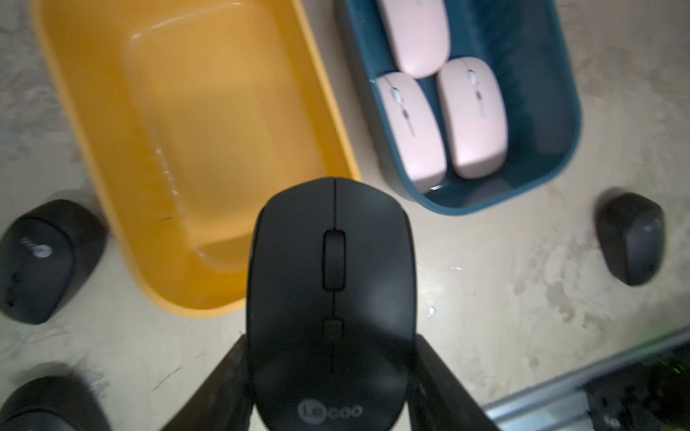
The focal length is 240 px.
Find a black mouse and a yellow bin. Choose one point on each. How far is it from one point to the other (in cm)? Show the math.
Black mouse: pixel (330, 260), depth ≈ 7.4 cm
Yellow bin: pixel (92, 111), depth ≈ 16.1 cm
Offset across the image ≈ 17.7 cm
Depth offset = 16.1 - 7.4 = 8.7 cm
Distance = sqrt(offset across the image^2 + depth offset^2) = sqrt(17.7^2 + 8.7^2) = 19.7 cm
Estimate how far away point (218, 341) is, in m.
0.220
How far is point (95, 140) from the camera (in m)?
0.156
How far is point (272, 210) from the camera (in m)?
0.079
